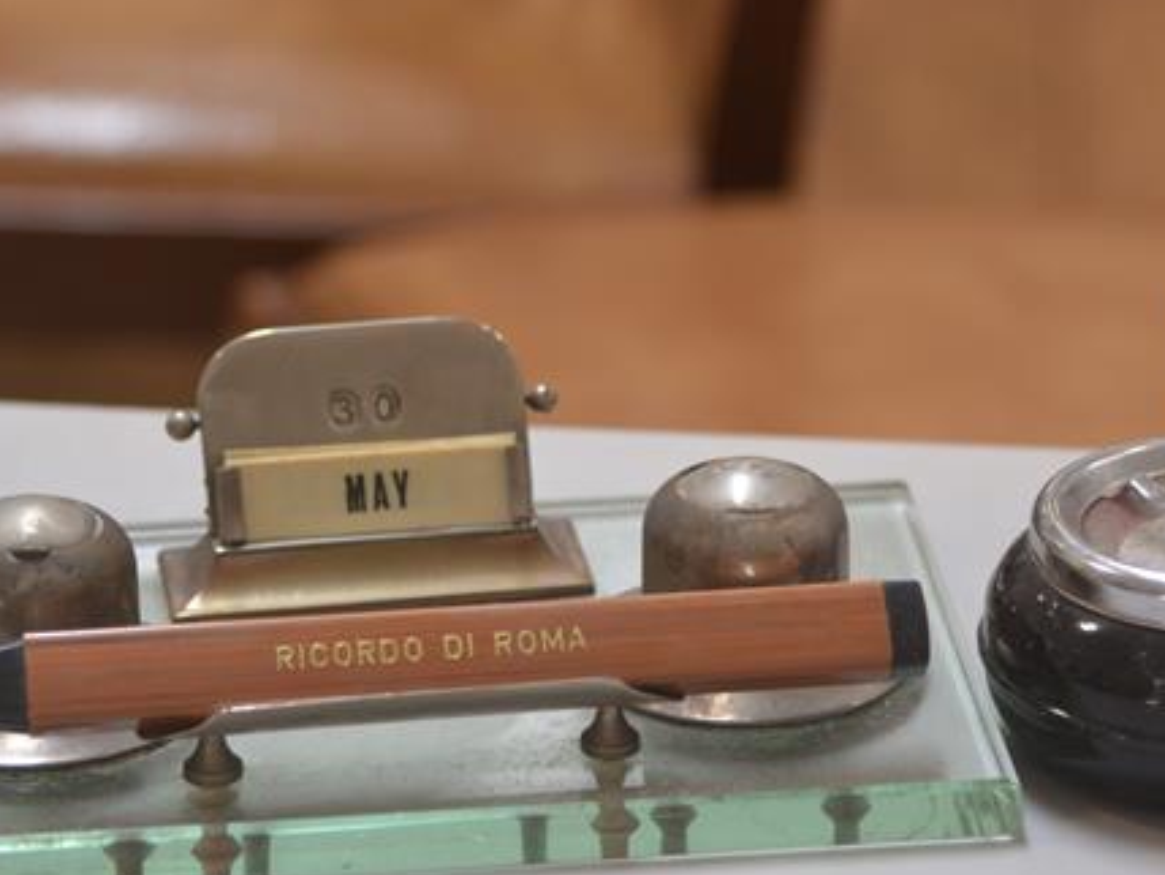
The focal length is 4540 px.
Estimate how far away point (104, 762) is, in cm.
106.1
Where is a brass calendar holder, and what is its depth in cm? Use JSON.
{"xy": [367, 476], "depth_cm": 111.0}
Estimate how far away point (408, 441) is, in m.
1.110
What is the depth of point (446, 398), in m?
1.109
